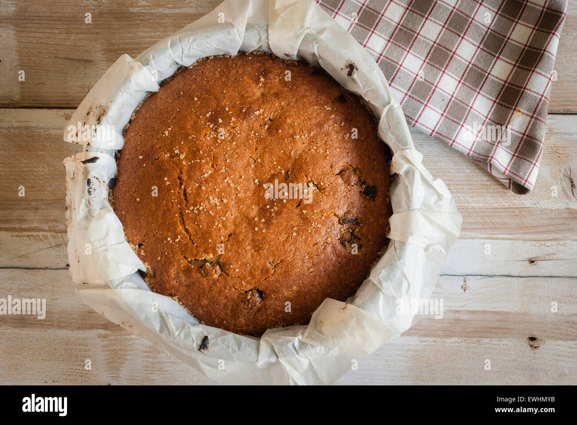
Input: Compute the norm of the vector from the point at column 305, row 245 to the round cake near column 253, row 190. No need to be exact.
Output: 58 millimetres.
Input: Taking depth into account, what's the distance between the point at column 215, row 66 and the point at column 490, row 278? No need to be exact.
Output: 319 millimetres.
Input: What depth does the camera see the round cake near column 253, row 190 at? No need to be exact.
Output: 427 millimetres.
